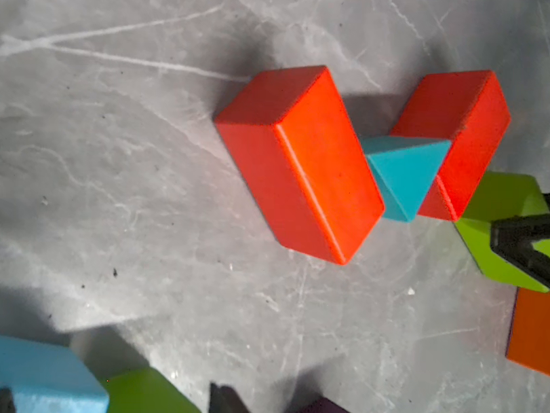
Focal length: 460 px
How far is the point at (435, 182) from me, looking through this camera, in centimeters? ~21.7 centimeters
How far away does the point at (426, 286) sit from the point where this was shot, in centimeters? ~28.3 centimeters
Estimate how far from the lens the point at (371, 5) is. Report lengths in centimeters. ~21.7 centimeters
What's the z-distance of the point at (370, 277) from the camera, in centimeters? ~24.5 centimeters
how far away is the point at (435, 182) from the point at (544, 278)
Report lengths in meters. ~0.072 meters
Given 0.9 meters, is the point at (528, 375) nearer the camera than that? yes
